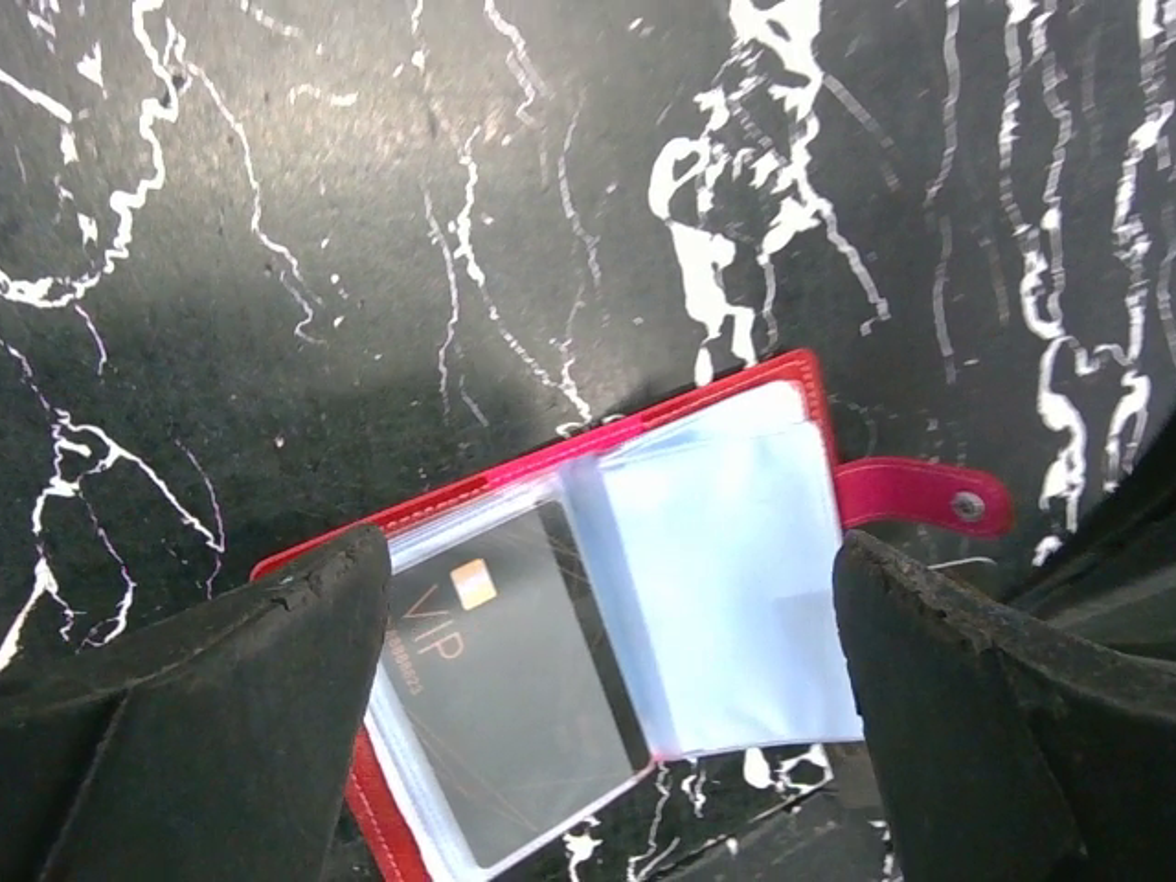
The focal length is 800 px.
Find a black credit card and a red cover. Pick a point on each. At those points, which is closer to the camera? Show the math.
Black credit card: at (497, 656), depth ~ 19.7 cm
Red cover: at (892, 487), depth ~ 24.1 cm
Compare the depths: 19.7 < 24.1
Answer: black credit card
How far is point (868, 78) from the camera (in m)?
0.224
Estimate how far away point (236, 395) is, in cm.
16.8
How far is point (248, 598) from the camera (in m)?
0.104
